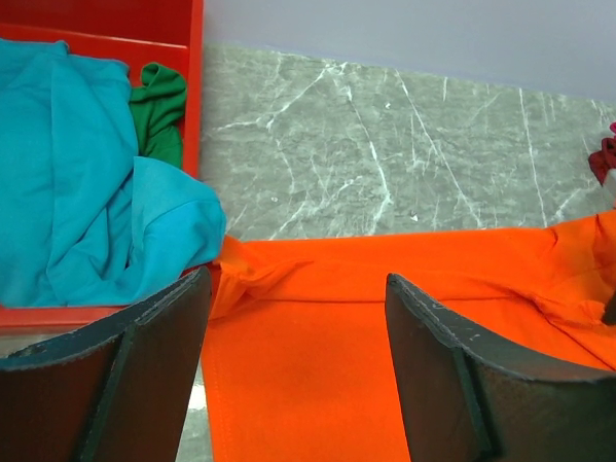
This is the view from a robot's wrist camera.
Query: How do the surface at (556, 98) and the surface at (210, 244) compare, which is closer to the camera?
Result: Should be the surface at (210, 244).
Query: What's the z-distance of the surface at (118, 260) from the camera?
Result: 366 mm, roughly.
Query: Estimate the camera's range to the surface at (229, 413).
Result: It's about 345 mm away.
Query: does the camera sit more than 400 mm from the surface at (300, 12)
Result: yes
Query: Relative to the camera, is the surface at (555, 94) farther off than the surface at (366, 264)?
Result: yes
